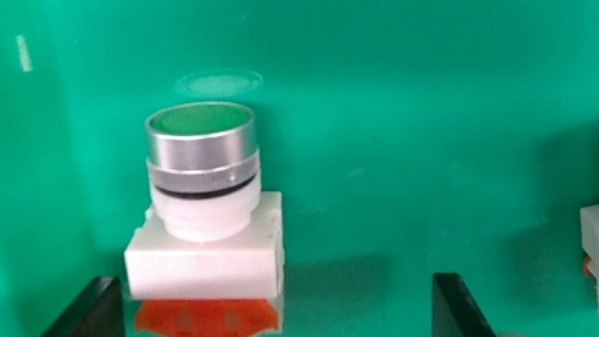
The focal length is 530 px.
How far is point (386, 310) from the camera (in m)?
0.171
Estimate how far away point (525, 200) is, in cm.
15.8
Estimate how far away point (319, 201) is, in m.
0.157
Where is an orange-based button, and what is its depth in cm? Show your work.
Position in the image: (202, 213)
Opposite edges: (136, 229), (282, 229)
Apparent span = 282 - 136 = 146 px
Real span: about 3.8 cm
Depth = focal length * real span / apparent span = 530 * 3.8 / 146 = 13.8 cm
